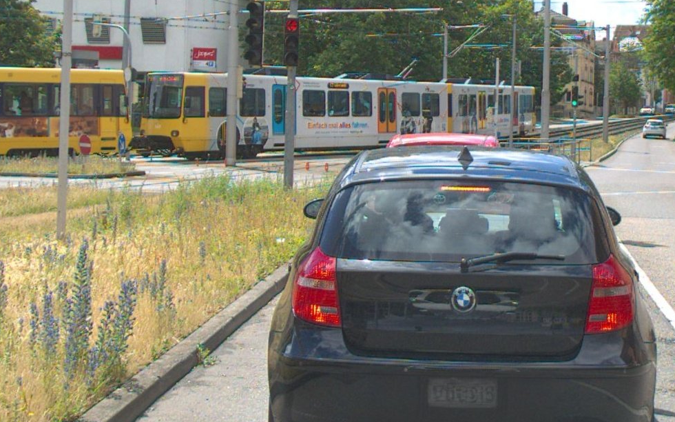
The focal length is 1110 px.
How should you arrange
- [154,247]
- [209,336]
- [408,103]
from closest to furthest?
[209,336] < [154,247] < [408,103]

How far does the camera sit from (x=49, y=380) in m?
5.81

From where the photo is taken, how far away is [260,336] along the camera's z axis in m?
8.30

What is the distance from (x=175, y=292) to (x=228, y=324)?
38.7 inches

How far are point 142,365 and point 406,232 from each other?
2268 mm

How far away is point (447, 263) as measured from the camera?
441 cm

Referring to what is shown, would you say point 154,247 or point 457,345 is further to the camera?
point 154,247

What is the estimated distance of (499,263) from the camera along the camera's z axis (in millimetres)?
4367

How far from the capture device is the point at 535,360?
14.4 ft

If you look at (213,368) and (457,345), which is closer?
(457,345)

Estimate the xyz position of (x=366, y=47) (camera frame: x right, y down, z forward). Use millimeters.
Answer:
(1801, -9831, 70233)

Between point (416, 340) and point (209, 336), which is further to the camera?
point (209, 336)

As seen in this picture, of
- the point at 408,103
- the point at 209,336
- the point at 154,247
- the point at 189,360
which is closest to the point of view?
the point at 189,360

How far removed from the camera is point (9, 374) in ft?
20.3

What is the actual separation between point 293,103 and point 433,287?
44803mm

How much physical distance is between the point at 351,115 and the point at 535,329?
48.0 m

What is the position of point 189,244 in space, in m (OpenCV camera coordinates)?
(-1.58, 0.34, 12.14)

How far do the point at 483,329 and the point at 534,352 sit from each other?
22 centimetres

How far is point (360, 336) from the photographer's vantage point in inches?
176

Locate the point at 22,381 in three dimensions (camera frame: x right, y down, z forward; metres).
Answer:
(-1.57, 0.81, 5.77)

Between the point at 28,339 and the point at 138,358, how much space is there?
27.6 inches

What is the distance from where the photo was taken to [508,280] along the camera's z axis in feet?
14.4

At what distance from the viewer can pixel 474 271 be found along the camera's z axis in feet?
14.2
